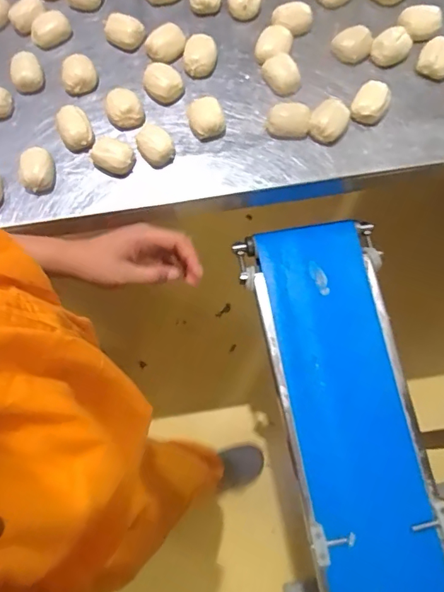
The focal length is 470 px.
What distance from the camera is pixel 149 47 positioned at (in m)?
0.722

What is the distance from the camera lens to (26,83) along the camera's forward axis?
692 mm

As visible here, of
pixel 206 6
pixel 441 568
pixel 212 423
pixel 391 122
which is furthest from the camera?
pixel 212 423

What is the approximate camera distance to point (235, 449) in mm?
1420

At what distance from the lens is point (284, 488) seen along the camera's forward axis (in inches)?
53.00

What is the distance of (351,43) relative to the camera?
2.325ft

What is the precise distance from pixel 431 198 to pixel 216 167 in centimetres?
131.9

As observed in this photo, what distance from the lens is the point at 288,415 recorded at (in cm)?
65.5

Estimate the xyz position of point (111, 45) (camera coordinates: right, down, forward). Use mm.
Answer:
(-171, -386, 738)

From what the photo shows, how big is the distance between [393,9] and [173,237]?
1.863 feet

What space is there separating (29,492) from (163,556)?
2.655ft

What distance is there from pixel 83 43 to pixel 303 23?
33.6 centimetres

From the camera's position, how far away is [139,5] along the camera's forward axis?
77.4 cm

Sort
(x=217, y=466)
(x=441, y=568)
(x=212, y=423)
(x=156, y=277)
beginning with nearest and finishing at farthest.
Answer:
(x=156, y=277) < (x=441, y=568) < (x=217, y=466) < (x=212, y=423)

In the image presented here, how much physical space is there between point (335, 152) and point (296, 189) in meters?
0.079

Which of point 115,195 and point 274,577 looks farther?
point 274,577

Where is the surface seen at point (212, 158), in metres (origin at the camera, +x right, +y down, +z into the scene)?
(-0.014, -0.192, 0.668)

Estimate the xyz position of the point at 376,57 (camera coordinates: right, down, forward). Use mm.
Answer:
(227, -349, 715)

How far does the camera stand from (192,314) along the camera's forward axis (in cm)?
149.6

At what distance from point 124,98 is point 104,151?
0.088 m

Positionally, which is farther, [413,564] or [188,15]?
[188,15]

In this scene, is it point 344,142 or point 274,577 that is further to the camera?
point 274,577

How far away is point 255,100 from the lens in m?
0.696
